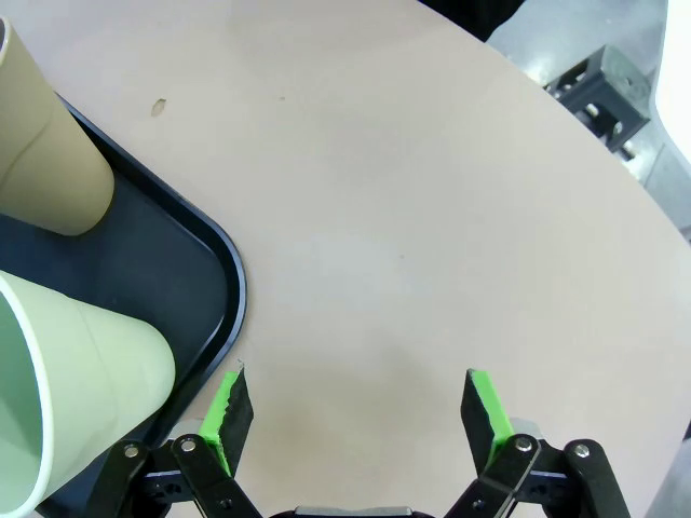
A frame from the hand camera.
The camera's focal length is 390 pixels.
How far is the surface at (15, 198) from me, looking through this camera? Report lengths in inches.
Roughly 5.6in.

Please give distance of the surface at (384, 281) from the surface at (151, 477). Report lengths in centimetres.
Around 20.0cm.

